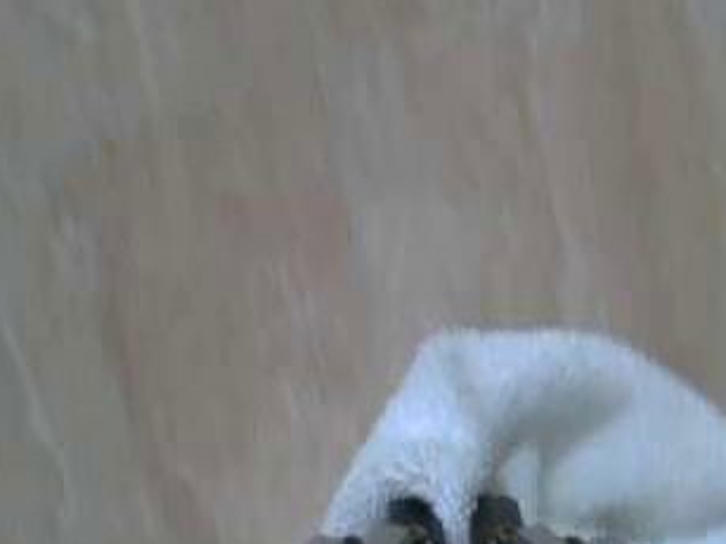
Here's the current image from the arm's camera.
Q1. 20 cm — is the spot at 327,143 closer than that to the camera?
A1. No

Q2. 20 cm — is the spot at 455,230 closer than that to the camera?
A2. No

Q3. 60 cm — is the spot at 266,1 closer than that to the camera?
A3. Yes

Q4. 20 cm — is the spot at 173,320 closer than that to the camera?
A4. No

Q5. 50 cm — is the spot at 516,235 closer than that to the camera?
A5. Yes

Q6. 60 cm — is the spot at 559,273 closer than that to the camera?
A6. Yes

